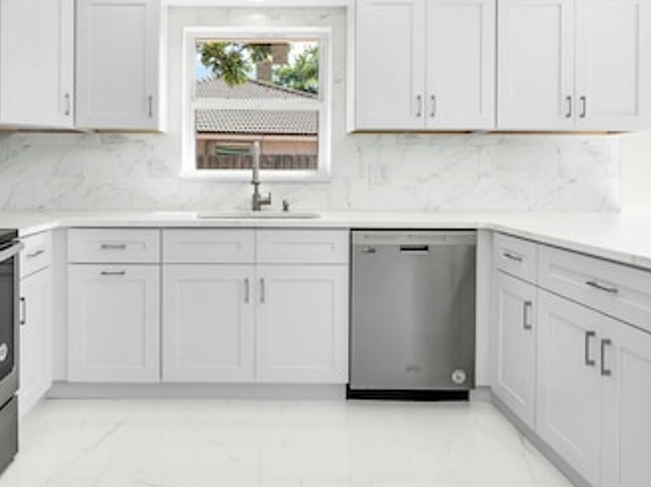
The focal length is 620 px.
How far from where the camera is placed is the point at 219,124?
3.70 meters

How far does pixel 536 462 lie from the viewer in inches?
105

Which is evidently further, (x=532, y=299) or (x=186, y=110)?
(x=186, y=110)

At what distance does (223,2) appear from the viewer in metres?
3.44

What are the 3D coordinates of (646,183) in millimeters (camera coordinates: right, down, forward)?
(1882, -378, 3906)

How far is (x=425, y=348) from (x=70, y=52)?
2.38 metres

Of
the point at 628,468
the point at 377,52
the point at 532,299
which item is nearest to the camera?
the point at 628,468

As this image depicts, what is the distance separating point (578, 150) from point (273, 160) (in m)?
1.81

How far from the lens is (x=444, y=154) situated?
374 cm

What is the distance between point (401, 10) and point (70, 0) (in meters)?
1.77

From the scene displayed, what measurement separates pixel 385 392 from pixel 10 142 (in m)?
2.52

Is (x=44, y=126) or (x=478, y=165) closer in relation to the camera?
(x=44, y=126)

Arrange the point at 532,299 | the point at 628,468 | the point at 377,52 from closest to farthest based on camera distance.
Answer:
the point at 628,468 → the point at 532,299 → the point at 377,52

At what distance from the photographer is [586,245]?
7.22 feet

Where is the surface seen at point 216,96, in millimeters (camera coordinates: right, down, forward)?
(-680, -913, 3689)

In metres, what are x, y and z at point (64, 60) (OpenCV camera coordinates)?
(-1.38, -0.96, 3.04)

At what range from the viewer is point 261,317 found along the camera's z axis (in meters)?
3.10

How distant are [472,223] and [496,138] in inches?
33.8

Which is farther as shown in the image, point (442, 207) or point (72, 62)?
point (442, 207)

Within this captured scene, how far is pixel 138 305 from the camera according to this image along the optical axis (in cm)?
301

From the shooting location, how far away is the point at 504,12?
3308mm

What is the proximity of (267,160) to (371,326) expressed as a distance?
4.06ft

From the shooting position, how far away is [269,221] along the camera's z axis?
3.06 metres
